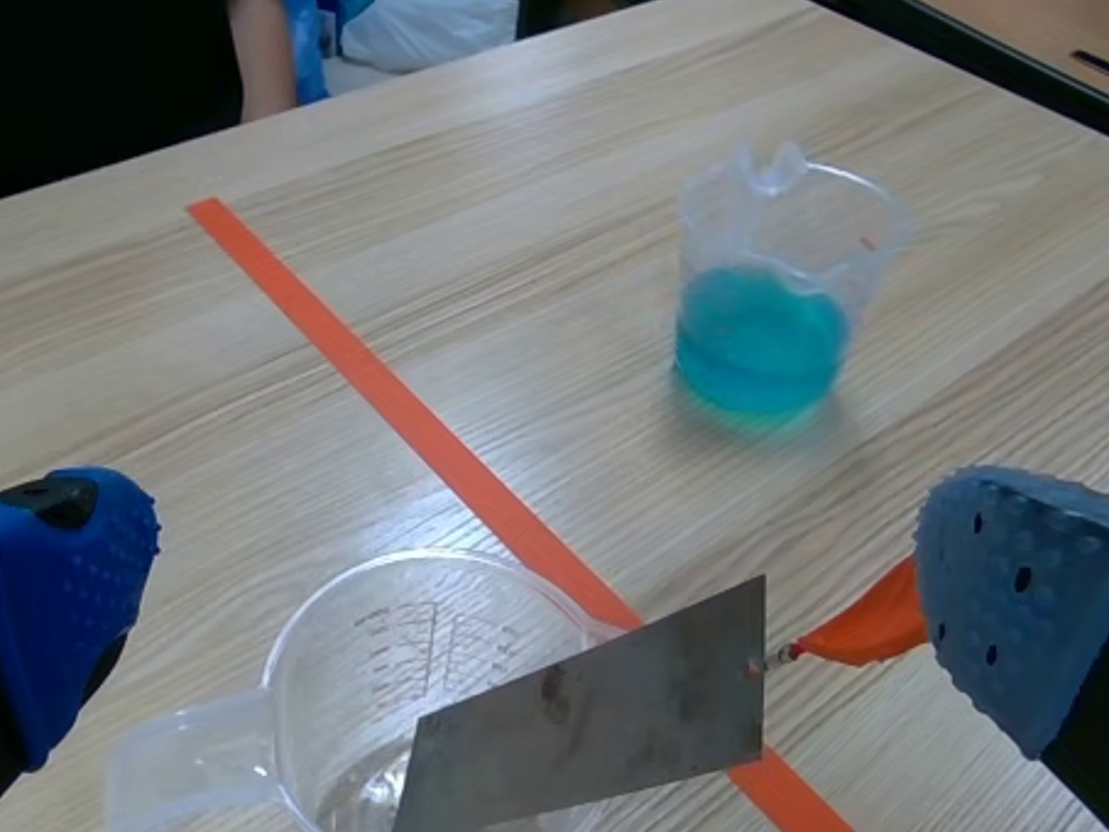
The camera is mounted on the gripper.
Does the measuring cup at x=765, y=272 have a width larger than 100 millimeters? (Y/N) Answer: N
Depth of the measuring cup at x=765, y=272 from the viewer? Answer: approx. 15.1 inches
